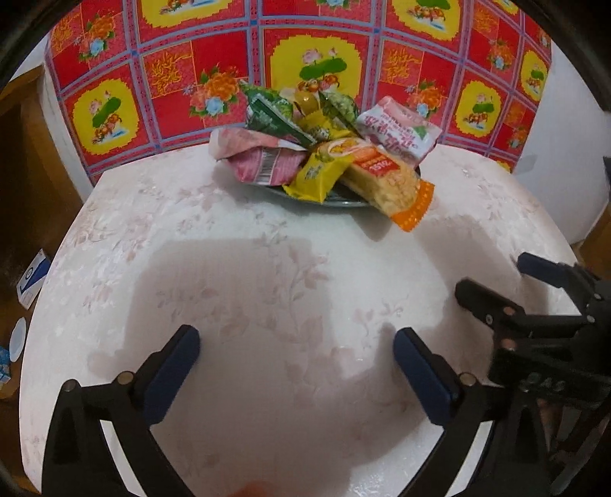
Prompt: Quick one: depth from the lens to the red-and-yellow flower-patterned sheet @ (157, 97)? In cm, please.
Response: The red-and-yellow flower-patterned sheet @ (157, 97) sits about 20.5 centimeters away.

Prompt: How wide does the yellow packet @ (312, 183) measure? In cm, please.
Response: It measures about 2.3 centimeters.

